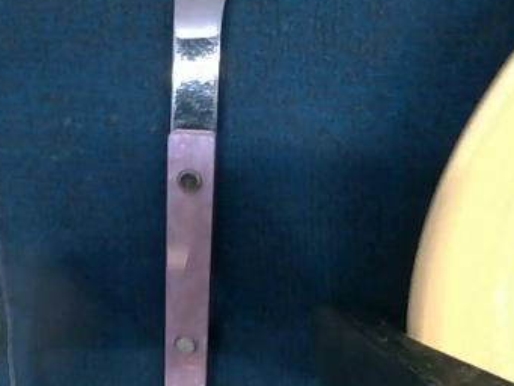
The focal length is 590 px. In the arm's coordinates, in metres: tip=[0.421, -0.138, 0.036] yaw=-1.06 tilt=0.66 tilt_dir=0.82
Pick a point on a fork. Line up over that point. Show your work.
Fork: pixel (193, 248)
Spot straight below the gripper: (160, 292)
Gap right in the picture: about 0.010 m
Gap up in the picture: about 0.013 m
Picture right, in the arm's axes = (cos(yaw), sin(yaw)) = (cos(-1.06), sin(-1.06)) = (0.489, -0.872)
Picture up, in the arm's axes = (-sin(yaw), cos(yaw)) = (0.872, 0.489)
Move = gap right * picture right + gap up * picture up = 0.010 * (0.489, -0.872) + 0.013 * (0.872, 0.489) = (0.016, -0.002) m
Goal = tip + move = (0.421, -0.138) + (0.016, -0.002) = (0.437, -0.140) m
Length of the move = sqrt(0.016^2 + (-0.002)^2) = 0.016 m
Lined up before the move (within 0.02 m)? 0.016 < 0.02, so yes
